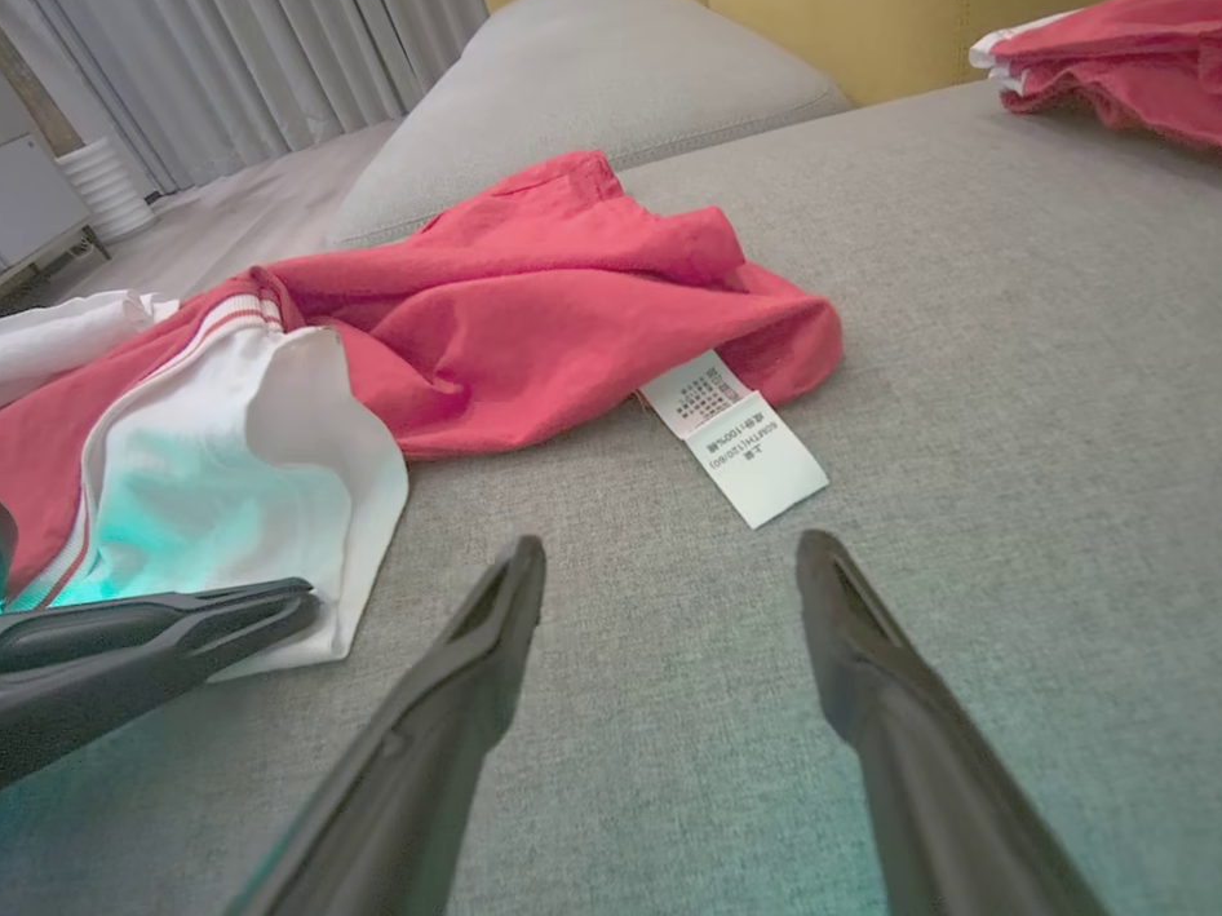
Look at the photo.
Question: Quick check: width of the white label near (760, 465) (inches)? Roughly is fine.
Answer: ~1 inch

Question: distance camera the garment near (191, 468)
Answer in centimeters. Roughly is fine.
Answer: ~18 centimeters

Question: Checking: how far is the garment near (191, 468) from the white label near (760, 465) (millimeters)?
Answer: ~161 millimeters

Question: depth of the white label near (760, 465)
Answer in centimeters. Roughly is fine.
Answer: ~17 centimeters

